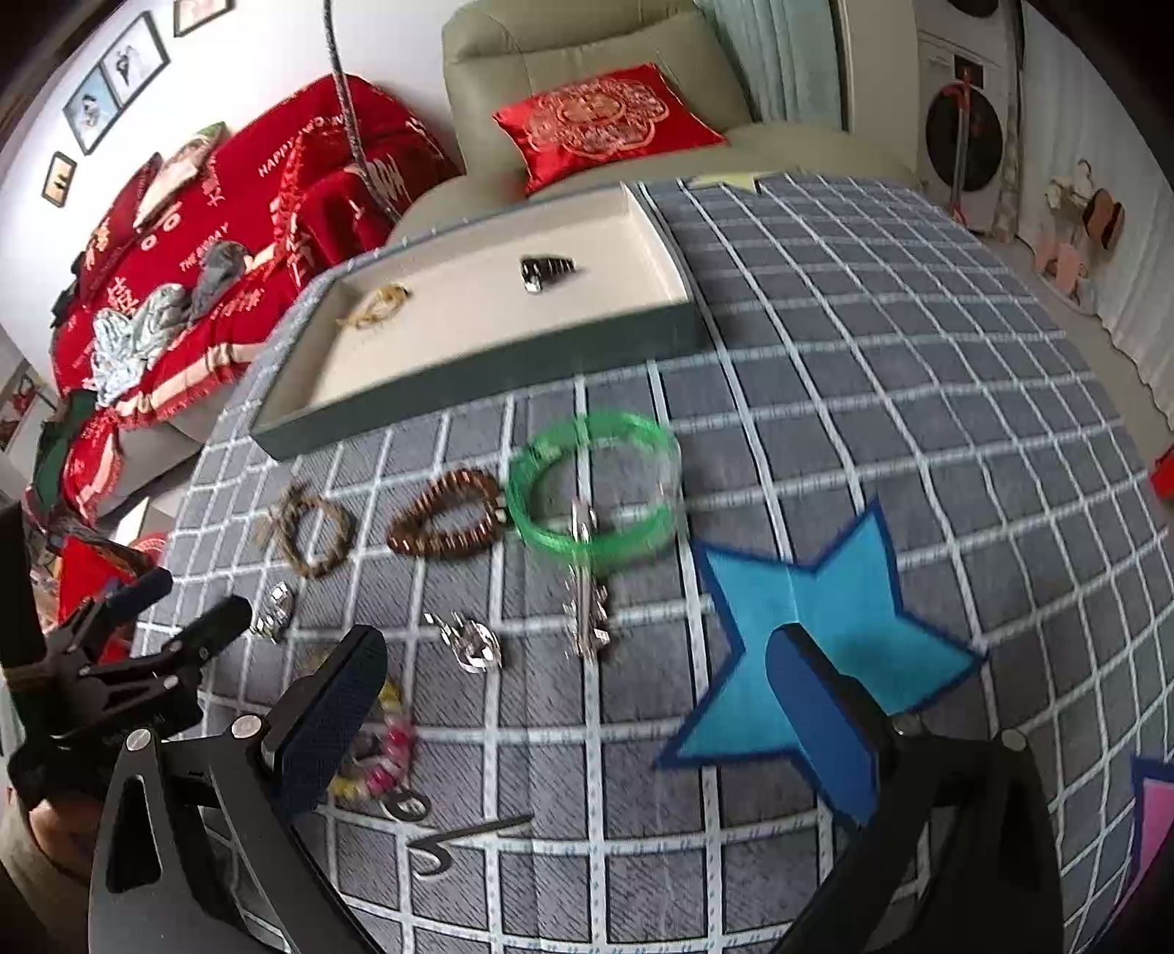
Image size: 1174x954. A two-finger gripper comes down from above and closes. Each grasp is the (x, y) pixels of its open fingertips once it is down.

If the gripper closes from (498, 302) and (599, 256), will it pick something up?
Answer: Yes

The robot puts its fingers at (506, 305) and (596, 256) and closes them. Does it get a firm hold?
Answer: Yes

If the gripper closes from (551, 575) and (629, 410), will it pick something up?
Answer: Yes

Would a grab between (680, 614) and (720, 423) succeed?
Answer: No

